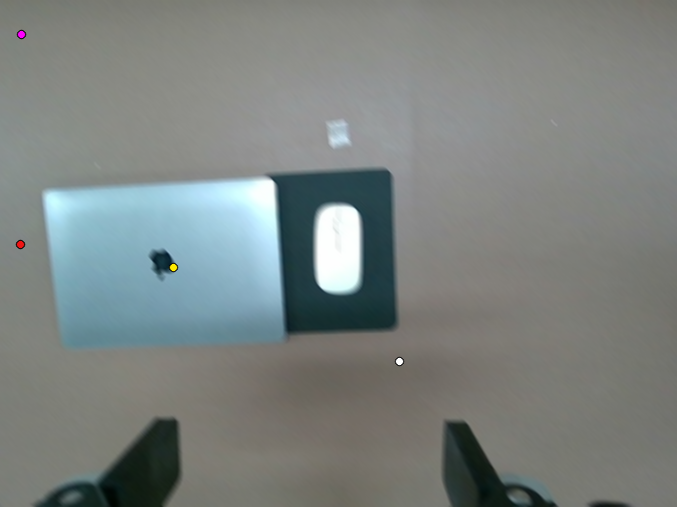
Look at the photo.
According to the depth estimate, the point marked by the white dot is 59cm from the camera.
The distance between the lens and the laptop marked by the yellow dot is 57cm.
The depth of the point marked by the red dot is 59cm.
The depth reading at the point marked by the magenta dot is 57cm.
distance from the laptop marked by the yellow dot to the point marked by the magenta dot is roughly 35cm
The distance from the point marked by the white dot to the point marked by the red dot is 53cm.
